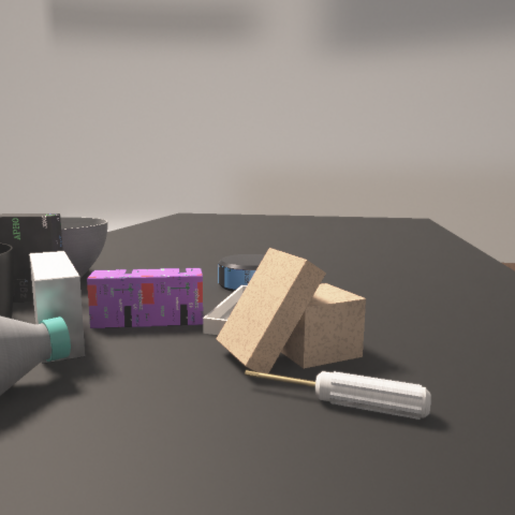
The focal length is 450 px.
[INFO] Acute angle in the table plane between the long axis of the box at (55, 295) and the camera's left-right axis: 61°
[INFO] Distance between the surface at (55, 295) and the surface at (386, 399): 249 millimeters
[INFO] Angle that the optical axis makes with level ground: 11°
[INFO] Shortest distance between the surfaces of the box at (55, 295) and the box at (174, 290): 14 millimeters
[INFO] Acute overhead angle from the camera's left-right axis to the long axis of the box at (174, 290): 10°
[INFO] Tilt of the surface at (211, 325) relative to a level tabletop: 90°
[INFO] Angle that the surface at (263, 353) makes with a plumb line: 0°
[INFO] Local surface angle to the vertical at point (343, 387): 24°
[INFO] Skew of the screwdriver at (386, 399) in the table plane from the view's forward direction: 73°
